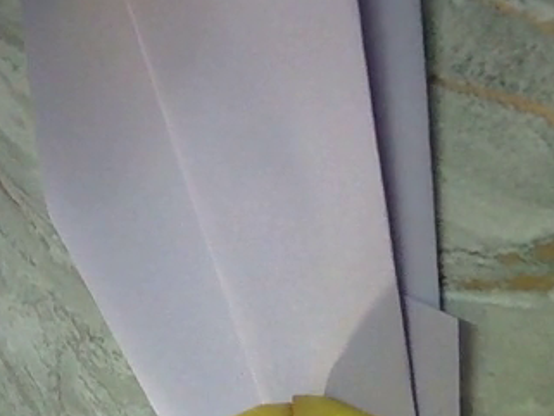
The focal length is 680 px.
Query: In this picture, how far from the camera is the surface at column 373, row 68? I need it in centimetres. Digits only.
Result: 7.4
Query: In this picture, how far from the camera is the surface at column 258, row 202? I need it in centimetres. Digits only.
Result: 9.3
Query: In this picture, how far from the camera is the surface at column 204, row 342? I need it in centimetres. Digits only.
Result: 11.2
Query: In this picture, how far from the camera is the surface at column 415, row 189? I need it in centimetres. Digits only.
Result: 7.4
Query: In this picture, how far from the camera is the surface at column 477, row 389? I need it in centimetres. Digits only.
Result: 7.4
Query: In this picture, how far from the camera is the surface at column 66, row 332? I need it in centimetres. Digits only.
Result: 15.7
